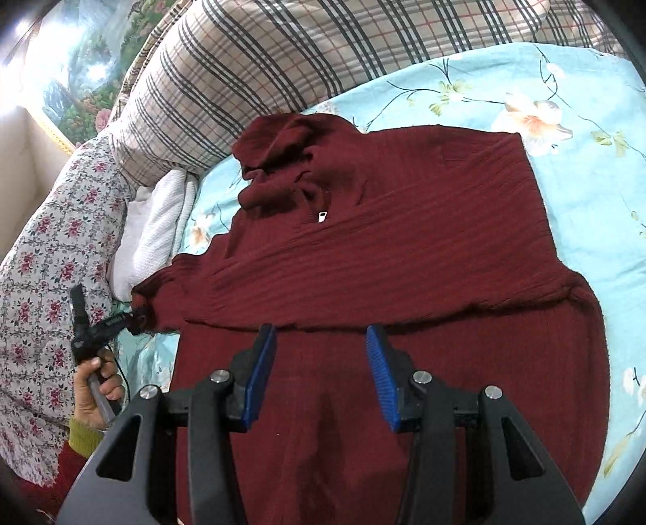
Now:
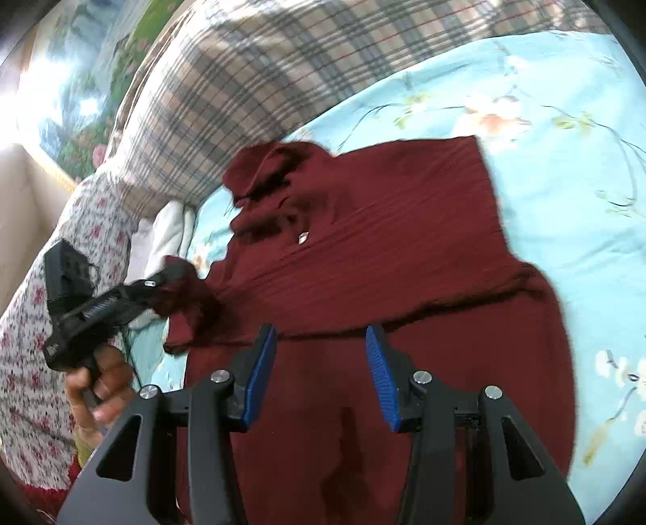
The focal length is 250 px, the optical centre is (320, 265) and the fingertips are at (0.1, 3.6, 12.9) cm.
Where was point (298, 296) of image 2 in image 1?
[314, 282]
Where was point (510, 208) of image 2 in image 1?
[552, 213]
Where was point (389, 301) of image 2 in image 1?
[422, 297]
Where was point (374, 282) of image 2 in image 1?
[406, 274]
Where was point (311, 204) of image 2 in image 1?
[334, 181]
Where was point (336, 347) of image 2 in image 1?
[353, 342]
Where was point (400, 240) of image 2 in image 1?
[438, 231]
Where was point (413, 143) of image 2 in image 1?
[451, 131]
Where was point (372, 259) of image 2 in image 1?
[405, 248]
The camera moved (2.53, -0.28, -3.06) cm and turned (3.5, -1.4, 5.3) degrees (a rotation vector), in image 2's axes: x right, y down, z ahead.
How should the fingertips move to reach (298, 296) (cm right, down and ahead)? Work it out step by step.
Match in image 1: (314, 282)
Lens distortion: small
With the camera's turn undone = (314, 282) rotated by (-3.5, 1.4, -5.3) degrees = (322, 298)
Shift in x = 322 - 298 = 24 px
Pixels from centre = 322 - 320 = 2 px
Depth = (focal length × move right - pixels from centre × move ahead) / shift = (250 × 2.53 - 2 × (-3.06)) / 24 = (632.5 - (-6.12)) / 24 = 638.62 / 24 = 26.6 cm
Right of the camera = (x - centre x) × depth / focal length = (298 - 320) × 26.6 / 250 = -2.3 cm
Down from the camera = (y - centre y) × depth / focal length = (296 - 265) × 26.6 / 250 = 3.3 cm
From the fingertips = (right, down, depth) - fingertips = (-2.3, 3.3, 26.6) - (0.1, 3.6, 12.9) = (-2.4, -0.3, 13.7) cm
Between the fingers? no
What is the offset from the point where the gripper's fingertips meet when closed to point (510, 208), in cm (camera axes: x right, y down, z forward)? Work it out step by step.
Match in image 1: (552, 213)
Lens distortion: too large to triangulate
Depth by eye ≈ 15.6 cm
Right of the camera ≈ 15.4 cm
Down from the camera ≈ -4.6 cm
From the fingertips = (right, down, depth) - fingertips = (15.4, -4.6, 15.6) - (0.1, 3.6, 12.9) = (15.3, -8.2, 2.7) cm
Between the fingers? no
